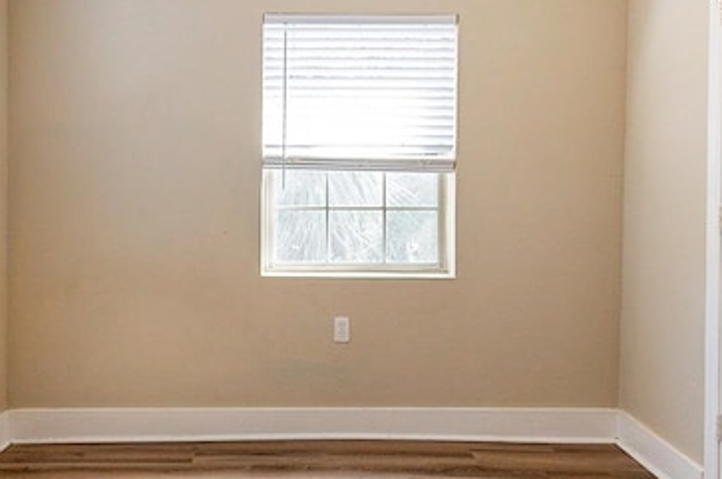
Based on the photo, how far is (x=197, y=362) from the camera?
11.2 ft

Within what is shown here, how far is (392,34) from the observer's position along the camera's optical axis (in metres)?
3.38

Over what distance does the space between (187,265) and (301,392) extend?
0.81 metres

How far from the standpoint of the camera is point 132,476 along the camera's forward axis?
3008 mm

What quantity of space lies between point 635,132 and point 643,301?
0.76 m

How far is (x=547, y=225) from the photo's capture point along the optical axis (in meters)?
3.50

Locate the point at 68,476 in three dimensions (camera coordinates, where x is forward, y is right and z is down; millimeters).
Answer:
(2990, -1207, 971)

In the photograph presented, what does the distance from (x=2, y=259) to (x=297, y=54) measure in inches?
66.1

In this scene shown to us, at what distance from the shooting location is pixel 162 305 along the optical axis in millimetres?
3394

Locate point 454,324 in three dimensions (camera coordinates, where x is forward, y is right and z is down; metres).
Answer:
(3.52, 0.44, 0.40)

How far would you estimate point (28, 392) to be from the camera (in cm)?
338

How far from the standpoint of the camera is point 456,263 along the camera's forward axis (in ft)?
11.4

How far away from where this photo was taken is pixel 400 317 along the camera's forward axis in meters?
3.50

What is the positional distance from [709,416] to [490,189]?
127 centimetres

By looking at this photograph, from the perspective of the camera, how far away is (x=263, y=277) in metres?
3.43

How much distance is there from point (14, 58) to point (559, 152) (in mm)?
2607

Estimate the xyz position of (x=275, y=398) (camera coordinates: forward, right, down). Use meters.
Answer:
(3.48, -0.41, 0.75)

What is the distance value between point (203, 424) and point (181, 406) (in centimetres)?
13
